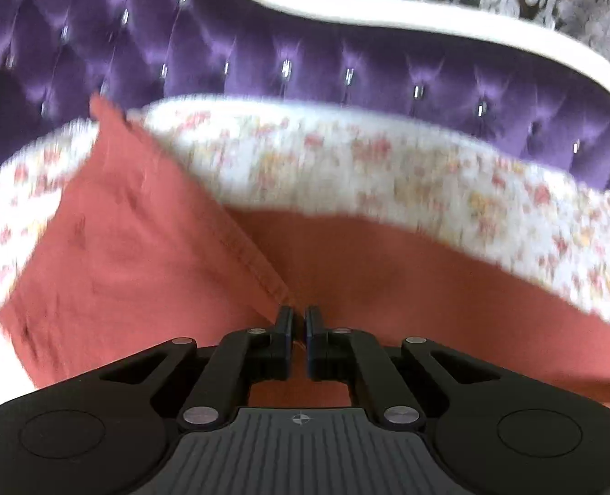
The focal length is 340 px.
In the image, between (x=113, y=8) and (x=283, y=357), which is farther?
(x=113, y=8)

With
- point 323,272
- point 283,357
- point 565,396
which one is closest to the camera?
point 565,396

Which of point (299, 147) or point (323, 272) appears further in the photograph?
point (299, 147)

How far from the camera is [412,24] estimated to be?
1.200ft

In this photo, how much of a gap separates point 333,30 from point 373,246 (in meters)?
0.314

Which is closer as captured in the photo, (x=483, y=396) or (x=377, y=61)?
(x=483, y=396)

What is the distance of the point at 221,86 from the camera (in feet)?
1.486

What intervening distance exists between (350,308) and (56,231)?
0.288 m

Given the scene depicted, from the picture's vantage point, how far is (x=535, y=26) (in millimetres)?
318

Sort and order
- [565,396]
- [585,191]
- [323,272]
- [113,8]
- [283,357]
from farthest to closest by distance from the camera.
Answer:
[585,191] → [113,8] → [323,272] → [283,357] → [565,396]

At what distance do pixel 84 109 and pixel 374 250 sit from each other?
0.490 metres

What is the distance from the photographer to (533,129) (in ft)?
1.274

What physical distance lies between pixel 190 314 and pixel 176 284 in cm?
2.8

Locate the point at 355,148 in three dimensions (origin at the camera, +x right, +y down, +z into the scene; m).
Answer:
(0.060, -0.117, 0.387)

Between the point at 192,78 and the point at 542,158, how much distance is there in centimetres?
54.2

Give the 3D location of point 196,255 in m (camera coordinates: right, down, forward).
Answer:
(-0.086, 0.006, 0.258)

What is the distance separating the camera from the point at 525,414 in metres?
0.056

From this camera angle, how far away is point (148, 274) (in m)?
0.248

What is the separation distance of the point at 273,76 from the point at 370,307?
1.182 ft

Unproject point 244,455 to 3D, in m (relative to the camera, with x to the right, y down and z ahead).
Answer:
(-0.011, 0.038, 0.053)

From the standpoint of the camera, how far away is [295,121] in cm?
41.5

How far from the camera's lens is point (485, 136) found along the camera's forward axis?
1.366ft

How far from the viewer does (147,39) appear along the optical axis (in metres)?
0.388
